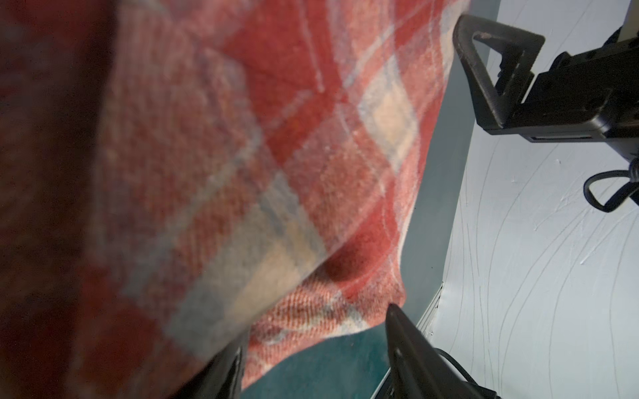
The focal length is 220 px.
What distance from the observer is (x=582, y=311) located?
443 millimetres

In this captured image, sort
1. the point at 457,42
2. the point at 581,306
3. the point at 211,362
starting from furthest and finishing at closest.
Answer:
the point at 581,306, the point at 457,42, the point at 211,362

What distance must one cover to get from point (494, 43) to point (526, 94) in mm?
47

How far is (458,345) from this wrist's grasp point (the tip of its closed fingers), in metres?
0.71

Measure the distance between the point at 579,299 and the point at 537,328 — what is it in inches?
3.96

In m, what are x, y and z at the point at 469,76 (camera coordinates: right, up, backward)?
(0.109, 0.079, -0.159)

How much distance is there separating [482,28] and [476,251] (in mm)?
532

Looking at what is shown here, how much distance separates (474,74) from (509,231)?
0.49 meters

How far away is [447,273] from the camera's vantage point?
59.0 centimetres

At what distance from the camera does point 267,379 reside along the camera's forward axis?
0.448 feet

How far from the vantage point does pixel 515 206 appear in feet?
1.60

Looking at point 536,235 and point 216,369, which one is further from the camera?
point 536,235

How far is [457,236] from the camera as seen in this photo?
0.56 meters

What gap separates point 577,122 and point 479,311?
22.38 inches

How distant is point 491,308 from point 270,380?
622mm

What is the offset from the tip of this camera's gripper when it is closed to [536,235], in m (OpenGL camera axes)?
(0.464, -0.031, -0.377)

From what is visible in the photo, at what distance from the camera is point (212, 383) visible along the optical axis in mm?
67

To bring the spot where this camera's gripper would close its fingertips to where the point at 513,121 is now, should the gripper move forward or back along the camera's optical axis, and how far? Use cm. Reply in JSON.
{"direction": "forward", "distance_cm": 7.7}

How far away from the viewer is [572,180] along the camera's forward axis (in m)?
0.43

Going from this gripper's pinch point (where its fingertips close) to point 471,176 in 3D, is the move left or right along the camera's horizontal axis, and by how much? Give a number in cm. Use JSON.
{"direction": "right", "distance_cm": 36.4}

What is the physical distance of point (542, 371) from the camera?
495 millimetres

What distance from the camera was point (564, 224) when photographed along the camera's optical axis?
0.44 metres

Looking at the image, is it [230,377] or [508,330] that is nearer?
[230,377]

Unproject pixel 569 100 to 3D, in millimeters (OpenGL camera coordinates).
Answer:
(174, 60, -153)

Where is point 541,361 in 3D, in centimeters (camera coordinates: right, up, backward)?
(49.7, -34.7, -49.4)

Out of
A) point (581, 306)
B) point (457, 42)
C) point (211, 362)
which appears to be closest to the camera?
point (211, 362)

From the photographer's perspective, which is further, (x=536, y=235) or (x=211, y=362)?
(x=536, y=235)
